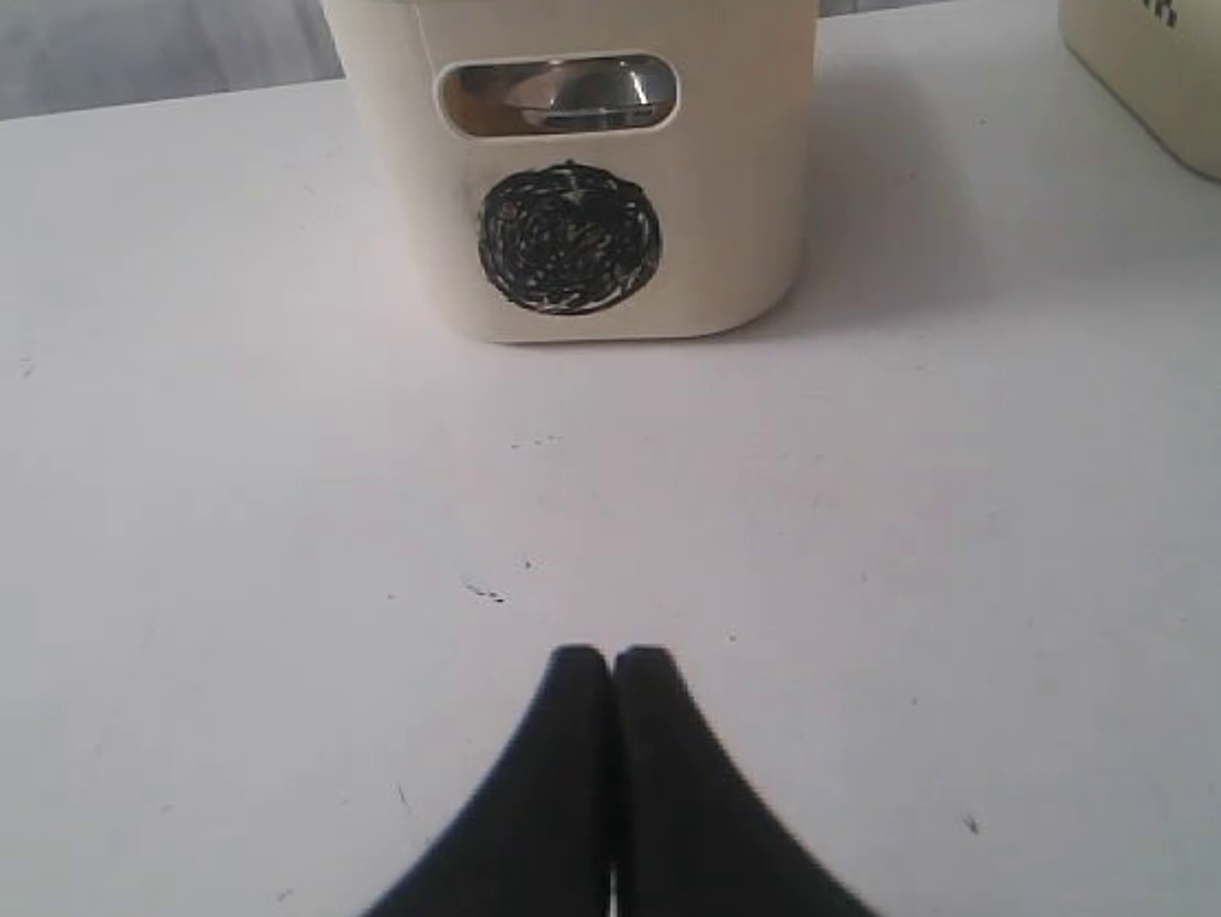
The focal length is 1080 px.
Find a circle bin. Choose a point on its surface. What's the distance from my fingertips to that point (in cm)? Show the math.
Where the fingertips would meet: pixel (610, 725), depth ≈ 12.0 cm
Circle bin: pixel (591, 142), depth ≈ 36.2 cm
Ahead = object depth - fingertip depth = 36.2 - 12.0 = 24.2 cm
Right of the fingertips ≈ -0.3 cm
Down from the fingertips ≈ -13.0 cm
Straight-line distance = √(ahead² + right² + down²) = √(24.2² + (-0.3)² + (-13.0)²) = 27.5 cm
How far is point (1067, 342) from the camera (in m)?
0.399
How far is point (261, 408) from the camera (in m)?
0.424
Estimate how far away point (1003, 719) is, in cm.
27.7
